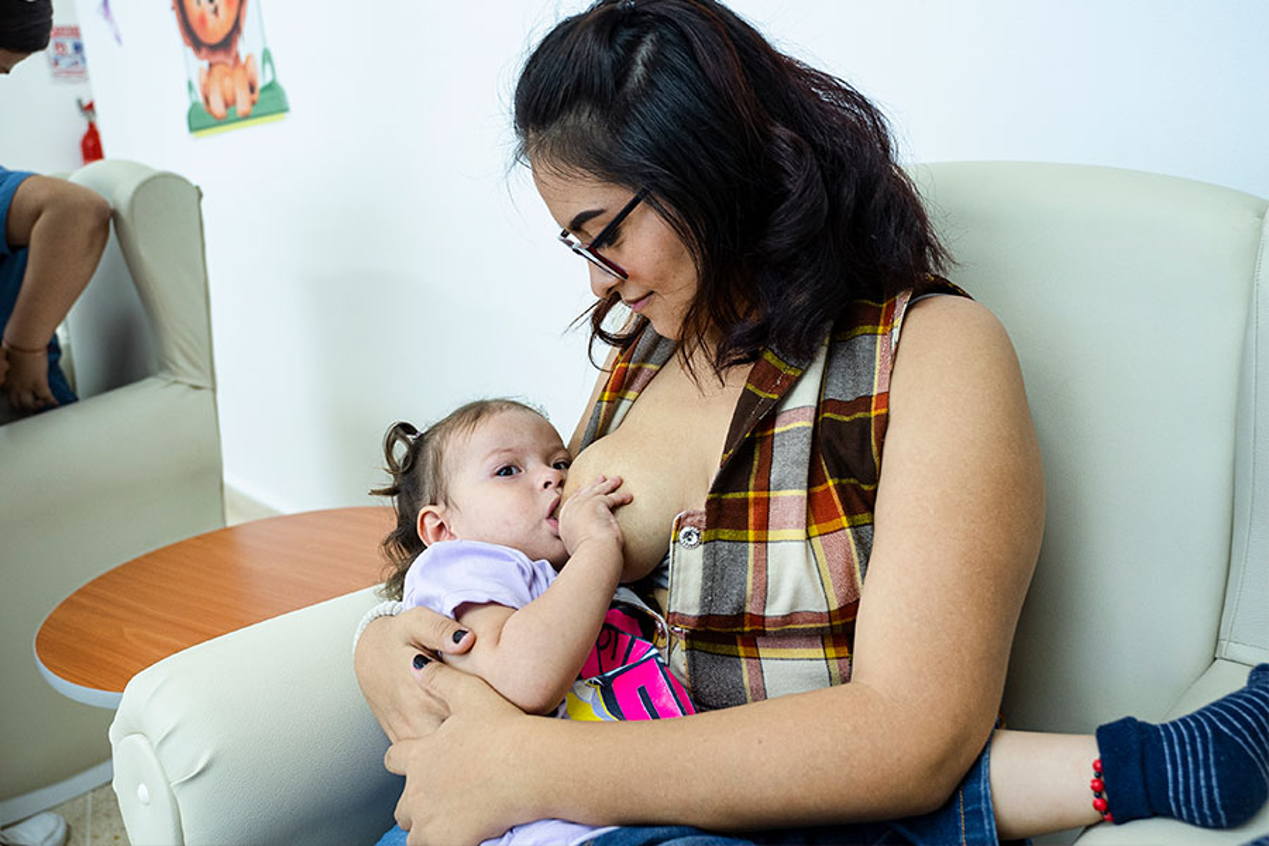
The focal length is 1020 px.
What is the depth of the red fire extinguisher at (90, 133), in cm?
548.0
